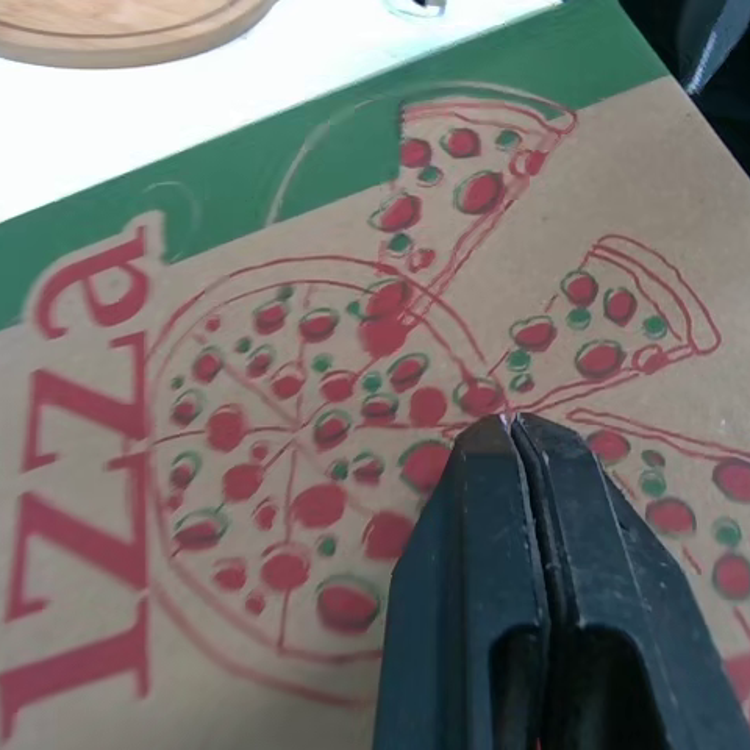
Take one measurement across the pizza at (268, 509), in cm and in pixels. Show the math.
Physical span ≈ 7.9 cm
Edge pixels: (206, 647), (378, 267)
Span in pixels = sqrt((378 - 206)^2 + (647 - 267)^2) = 417 px
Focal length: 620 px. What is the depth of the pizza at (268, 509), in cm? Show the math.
Depth = focal length * physical span / span in pixels = 620 * 7.9 / 417 = 11.7 cm
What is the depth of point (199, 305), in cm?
14.1
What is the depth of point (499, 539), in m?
0.065
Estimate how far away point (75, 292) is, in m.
0.153
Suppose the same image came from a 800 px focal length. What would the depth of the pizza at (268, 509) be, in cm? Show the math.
Depth = focal length * physical span / span in pixels = 800 * 7.9 / 417 = 15.2 cm
